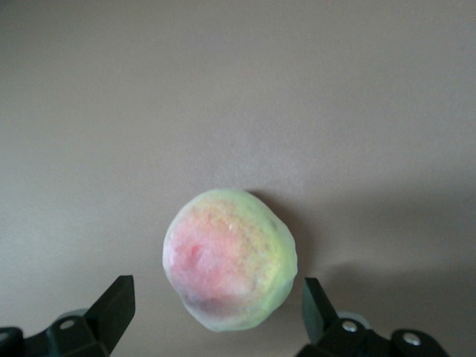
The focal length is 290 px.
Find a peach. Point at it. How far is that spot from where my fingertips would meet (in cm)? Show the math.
Where the fingertips would meet: at (220, 284), depth ≈ 16.4 cm
Peach: at (230, 259), depth ≈ 14.6 cm
Forward = object depth − fingertip depth = 14.6 − 16.4 = -1.8 cm
Right of the fingertips ≈ 0.6 cm
Down from the fingertips ≈ -1.9 cm
Distance = √(forward² + right² + down²) = √((-1.8)² + 0.6² + (-1.9)²) = 2.7 cm
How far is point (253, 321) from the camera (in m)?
0.145
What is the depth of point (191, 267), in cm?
15.0
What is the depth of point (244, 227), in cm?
15.3
